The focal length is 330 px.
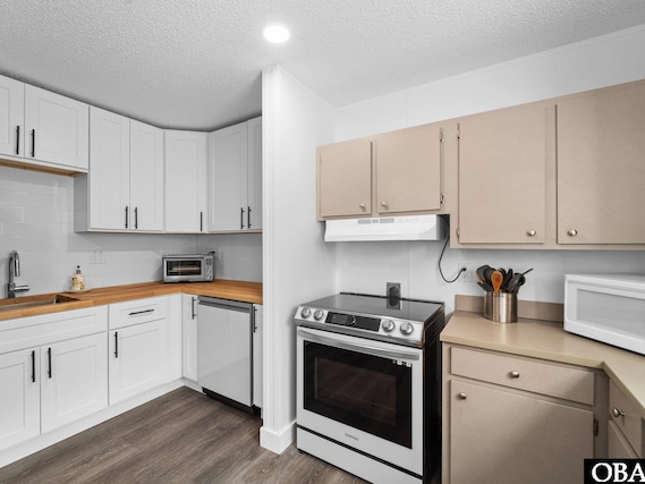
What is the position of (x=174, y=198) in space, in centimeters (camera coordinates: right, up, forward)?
(-143, 41, 306)

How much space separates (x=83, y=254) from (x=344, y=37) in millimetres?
2703

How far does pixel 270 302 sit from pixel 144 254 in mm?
1861

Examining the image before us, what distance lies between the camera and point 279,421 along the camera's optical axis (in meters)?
2.13

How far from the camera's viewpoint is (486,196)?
6.18 ft

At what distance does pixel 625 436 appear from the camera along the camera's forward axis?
1213 millimetres

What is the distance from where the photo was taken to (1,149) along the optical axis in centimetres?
200

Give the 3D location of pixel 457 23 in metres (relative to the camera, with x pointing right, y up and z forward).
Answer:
(0.69, 1.13, 1.72)

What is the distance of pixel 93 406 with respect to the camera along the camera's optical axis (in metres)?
2.23

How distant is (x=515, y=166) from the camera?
182 centimetres

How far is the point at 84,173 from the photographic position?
8.38ft

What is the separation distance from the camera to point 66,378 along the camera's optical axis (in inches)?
82.3

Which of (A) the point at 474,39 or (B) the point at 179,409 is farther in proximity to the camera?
(B) the point at 179,409

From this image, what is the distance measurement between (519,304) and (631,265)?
562 millimetres

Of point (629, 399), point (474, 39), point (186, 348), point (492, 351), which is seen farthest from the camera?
point (186, 348)

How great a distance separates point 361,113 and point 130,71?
1669 mm

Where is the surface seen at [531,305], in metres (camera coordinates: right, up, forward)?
(1.25, -0.38, 2.04)

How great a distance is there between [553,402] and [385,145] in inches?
64.0

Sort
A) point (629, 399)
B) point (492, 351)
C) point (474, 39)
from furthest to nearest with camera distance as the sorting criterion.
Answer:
point (474, 39) → point (492, 351) → point (629, 399)

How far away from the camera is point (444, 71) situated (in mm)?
2223

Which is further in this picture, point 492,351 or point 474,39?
point 474,39

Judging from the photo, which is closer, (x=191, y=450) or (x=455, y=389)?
(x=455, y=389)

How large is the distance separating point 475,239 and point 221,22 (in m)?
1.80
